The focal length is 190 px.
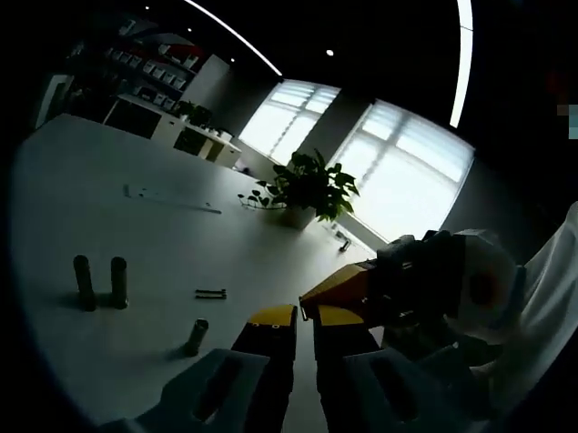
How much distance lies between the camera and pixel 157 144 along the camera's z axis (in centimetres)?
74.0

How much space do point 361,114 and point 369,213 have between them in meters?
1.56

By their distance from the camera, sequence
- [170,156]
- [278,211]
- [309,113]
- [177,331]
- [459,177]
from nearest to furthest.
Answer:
[177,331]
[170,156]
[278,211]
[459,177]
[309,113]

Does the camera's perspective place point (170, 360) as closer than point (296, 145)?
Yes

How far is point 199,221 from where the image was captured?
43.7 centimetres

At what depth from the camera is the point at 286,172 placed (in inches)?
31.97

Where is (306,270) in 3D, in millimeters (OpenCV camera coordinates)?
(50, 159, 550)

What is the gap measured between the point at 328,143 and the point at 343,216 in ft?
3.81

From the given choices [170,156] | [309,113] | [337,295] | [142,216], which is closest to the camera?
[337,295]

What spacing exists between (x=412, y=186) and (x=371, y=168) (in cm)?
62.5

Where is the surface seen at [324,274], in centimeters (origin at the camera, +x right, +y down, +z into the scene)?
(11.5, 18.9, 60.1)

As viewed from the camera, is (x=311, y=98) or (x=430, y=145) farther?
(x=311, y=98)

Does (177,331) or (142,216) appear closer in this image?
(177,331)

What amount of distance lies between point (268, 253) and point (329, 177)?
1.701ft

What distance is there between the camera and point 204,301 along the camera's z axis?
0.25 metres

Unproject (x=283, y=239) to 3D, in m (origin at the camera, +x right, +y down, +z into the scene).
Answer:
(-0.019, 0.081, 0.670)

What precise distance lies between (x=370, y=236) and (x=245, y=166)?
275.2cm

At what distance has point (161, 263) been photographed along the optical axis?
25.1cm

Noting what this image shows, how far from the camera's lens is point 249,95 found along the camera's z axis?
424.8 centimetres

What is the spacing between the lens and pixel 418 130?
209.3 cm

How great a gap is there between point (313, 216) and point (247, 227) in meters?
0.39

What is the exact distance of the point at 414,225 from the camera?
203.8cm

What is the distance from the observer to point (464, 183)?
1.66 meters
